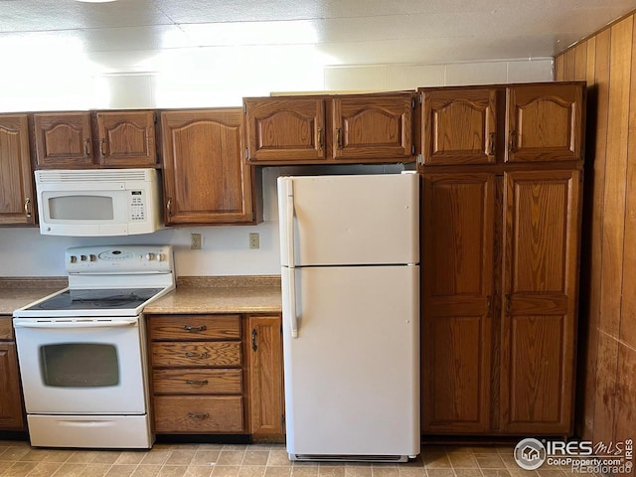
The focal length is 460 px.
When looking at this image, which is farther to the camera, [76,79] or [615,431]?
[76,79]

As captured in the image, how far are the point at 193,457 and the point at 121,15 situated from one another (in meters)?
2.23

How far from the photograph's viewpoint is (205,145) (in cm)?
265

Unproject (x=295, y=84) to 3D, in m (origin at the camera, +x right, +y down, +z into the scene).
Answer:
(-0.14, -0.96, 2.89)

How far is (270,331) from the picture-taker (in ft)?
8.24

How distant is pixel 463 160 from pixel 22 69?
2.77m

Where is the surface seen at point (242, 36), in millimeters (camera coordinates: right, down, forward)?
(-382, -1031, 2359)

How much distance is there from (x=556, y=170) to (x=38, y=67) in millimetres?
3118

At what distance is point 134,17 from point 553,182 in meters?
2.14

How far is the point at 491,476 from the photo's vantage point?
231 centimetres

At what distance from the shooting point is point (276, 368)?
253 centimetres

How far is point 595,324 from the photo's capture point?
2.35 metres

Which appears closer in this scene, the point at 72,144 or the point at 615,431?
the point at 615,431

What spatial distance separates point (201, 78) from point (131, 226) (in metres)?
1.03

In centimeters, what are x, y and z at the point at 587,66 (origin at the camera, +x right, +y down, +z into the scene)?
(139, -89, 239)

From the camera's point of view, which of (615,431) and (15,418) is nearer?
(615,431)

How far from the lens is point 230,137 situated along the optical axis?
2.65 m

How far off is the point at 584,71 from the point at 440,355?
1.67m

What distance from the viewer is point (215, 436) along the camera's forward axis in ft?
8.64

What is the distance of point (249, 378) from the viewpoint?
2.55 metres

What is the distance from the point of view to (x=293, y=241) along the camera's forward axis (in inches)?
88.5
